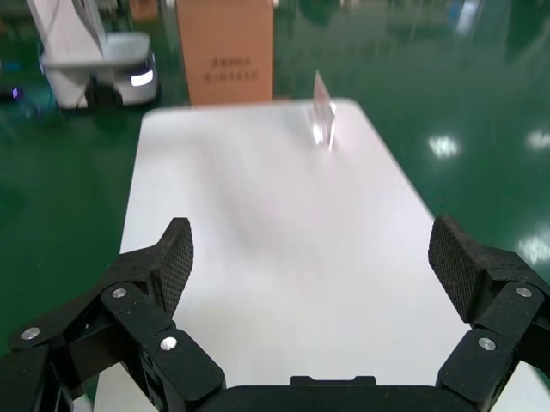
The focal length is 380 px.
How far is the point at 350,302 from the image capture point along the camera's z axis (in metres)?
0.571

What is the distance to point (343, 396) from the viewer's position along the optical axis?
0.066 m

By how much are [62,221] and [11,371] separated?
5.431 feet

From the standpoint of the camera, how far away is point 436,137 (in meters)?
1.708

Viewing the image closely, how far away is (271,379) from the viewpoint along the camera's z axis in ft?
1.622

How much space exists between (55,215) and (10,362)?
1699 millimetres

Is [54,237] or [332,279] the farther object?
[54,237]

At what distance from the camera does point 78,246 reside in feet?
4.694

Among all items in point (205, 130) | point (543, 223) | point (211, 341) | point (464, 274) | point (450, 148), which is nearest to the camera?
point (464, 274)

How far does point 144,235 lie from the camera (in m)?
0.668

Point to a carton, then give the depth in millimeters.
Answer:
(228, 51), 1393 millimeters

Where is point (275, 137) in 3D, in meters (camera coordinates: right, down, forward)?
(0.002, -0.157, 0.863)

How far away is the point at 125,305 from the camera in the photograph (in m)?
0.096

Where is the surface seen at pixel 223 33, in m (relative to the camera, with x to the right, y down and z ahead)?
(-0.184, -0.617, 1.345)

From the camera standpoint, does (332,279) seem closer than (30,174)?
Yes

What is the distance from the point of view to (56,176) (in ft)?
5.663

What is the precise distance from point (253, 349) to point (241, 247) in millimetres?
182

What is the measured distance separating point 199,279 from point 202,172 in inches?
10.36
